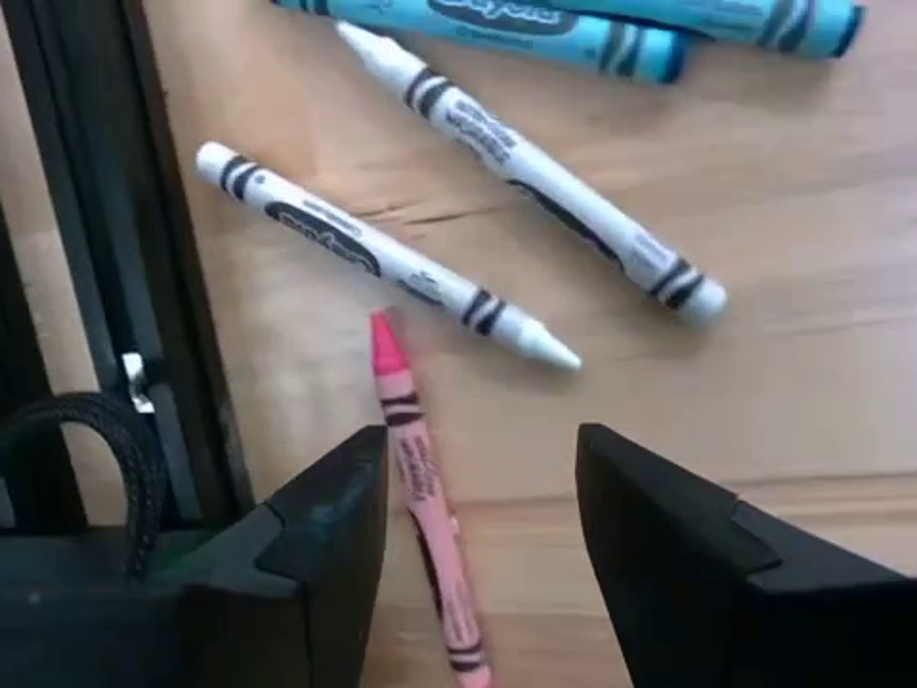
Question: Would you say the pink crayon seen at (394,379) sits to the left of the claw?
[A] Yes
[B] No
Answer: A

Question: I'm trying to figure out which is closer to the gripper's fingertips, the white crayon seen at (360,245) or the blue crayon seen at (619,48). Which is it?
[A] the blue crayon
[B] the white crayon
Answer: B

Question: Up or down in the image: which way must the pink crayon seen at (394,379) move to reach the blue crayon seen at (619,48)?
[A] down
[B] up
Answer: B

